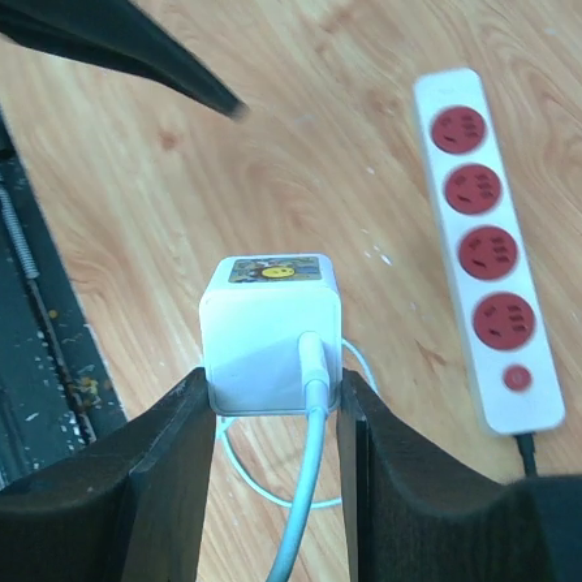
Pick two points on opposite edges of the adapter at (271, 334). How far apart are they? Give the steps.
Actual size ~ 3.1 cm
Edges: (201, 337), (341, 332)
Apparent size = sqrt((341 - 201)**2 + (337 - 332)**2) = 140 px
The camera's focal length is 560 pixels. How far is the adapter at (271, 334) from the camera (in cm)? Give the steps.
Depth = focal length * actual size / apparent size = 560 * 3.1 / 140 = 12.4 cm
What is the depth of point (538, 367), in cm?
33.0
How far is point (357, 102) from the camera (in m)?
0.428
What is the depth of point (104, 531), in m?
0.061
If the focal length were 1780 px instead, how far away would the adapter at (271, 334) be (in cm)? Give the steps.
Depth = focal length * actual size / apparent size = 1780 * 3.1 / 140 = 39.4 cm
